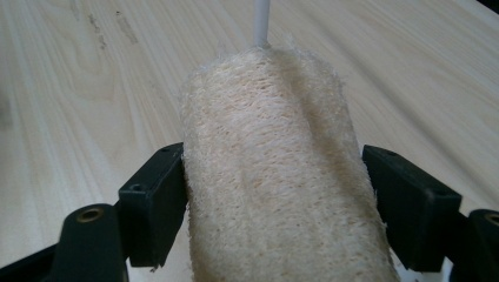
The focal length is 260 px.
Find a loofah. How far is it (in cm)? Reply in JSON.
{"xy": [277, 176], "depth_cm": 6.8}
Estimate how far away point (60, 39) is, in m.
0.230
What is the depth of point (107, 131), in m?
0.186
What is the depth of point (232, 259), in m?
0.065
